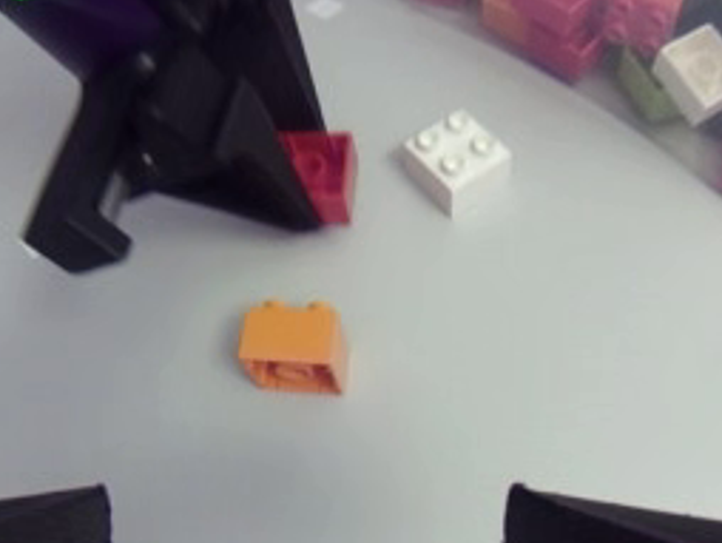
Q: Would a 3 inches slot accommodate the orange brick @ [294, 342] widthwise?
A. Yes B. No
A: A
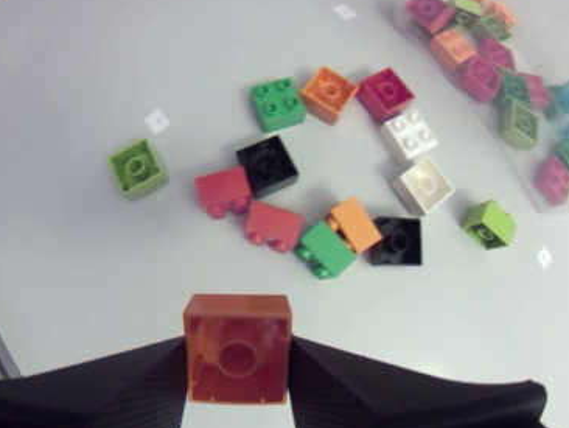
Q: Would a 0.8 inches slot accommodate the lime green brick @ [137, 170] widthwise?
A. Yes B. No
A: B
